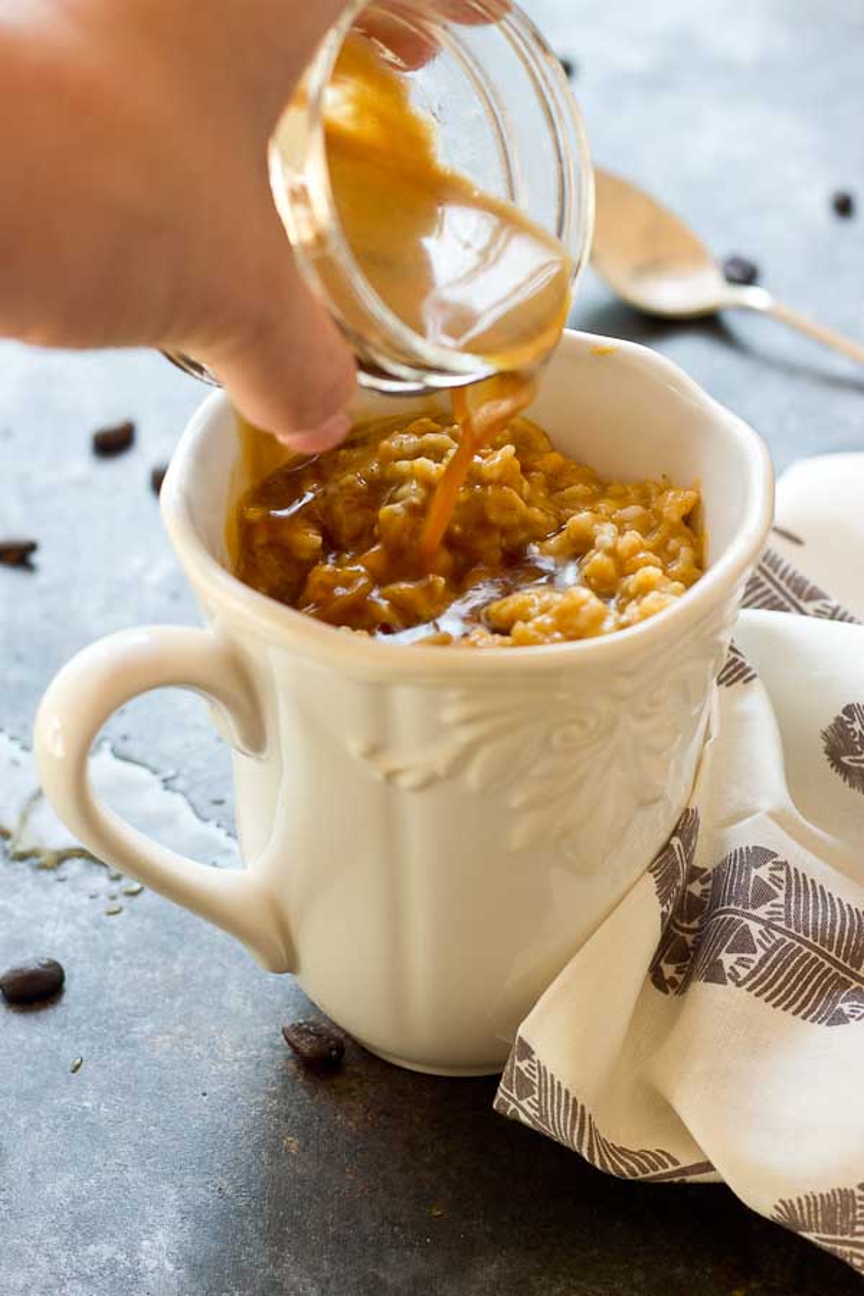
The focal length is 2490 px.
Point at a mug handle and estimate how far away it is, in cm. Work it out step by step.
Location: (102, 824)
Edge pixels: (100, 640), (272, 971)
Span in pixels = √((272 - 100)² + (971 - 640)²) = 373 px
Actual span ≈ 6.0 cm
Distance = focal length × actual span / span in pixels = 2490 × 6.0 / 373 = 40.1 cm
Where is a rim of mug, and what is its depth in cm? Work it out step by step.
Location: (458, 658)
Edge pixels: (203, 589), (765, 537)
Span in pixels = √((765 - 203)² + (589 - 537)²) = 564 px
Actual span ≈ 8.7 cm
Distance = focal length × actual span / span in pixels = 2490 × 8.7 / 564 = 38.4 cm
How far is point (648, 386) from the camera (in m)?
0.450
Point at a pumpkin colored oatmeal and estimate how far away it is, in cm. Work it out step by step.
Location: (486, 552)
Edge pixels: (235, 530), (702, 552)
Span in pixels = √((702 - 235)² + (552 - 530)²) = 468 px
Actual span ≈ 8.1 cm
Distance = focal length × actual span / span in pixels = 2490 × 8.1 / 468 = 43.1 cm
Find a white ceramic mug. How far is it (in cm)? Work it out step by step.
Location: (434, 742)
Edge pixels: (215, 920), (768, 465)
Span in pixels = √((768 - 215)² + (920 - 465)²) = 716 px
Actual span ≈ 11.6 cm
Distance = focal length × actual span / span in pixels = 2490 × 11.6 / 716 = 40.3 cm
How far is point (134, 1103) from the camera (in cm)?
44.4
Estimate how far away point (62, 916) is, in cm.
48.1
